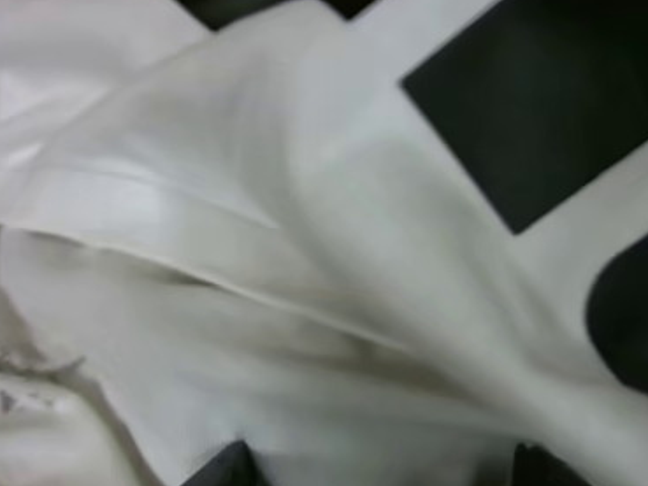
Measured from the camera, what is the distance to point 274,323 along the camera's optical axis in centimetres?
10.0

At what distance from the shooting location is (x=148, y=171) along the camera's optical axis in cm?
11.0

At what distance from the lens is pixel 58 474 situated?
0.115 m

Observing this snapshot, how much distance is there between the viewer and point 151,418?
0.353 feet

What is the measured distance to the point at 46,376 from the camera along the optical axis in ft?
0.402

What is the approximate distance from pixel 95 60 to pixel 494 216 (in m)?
0.086

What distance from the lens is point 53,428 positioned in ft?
0.384

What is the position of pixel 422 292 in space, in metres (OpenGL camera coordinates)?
(0.015, -0.007, -0.085)

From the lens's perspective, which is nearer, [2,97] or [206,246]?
[206,246]

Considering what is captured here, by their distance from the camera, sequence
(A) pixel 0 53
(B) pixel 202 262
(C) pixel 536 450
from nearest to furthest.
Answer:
(C) pixel 536 450
(B) pixel 202 262
(A) pixel 0 53

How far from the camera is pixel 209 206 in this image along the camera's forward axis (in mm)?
106

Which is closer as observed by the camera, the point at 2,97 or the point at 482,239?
the point at 482,239

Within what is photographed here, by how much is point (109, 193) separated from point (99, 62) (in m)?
0.028

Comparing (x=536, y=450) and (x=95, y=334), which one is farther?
(x=95, y=334)

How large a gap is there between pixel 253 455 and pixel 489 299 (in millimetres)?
49

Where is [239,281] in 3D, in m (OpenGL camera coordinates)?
(-0.014, -0.007, -0.102)

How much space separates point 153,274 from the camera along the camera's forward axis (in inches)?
4.40

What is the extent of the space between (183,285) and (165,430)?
27 mm

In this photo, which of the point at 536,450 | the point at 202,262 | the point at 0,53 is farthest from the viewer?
the point at 0,53

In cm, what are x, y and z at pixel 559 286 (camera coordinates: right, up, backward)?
(3.6, -0.7, -8.2)

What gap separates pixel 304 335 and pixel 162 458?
0.036 metres

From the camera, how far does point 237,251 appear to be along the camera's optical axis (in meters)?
0.103

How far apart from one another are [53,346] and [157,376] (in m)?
0.028
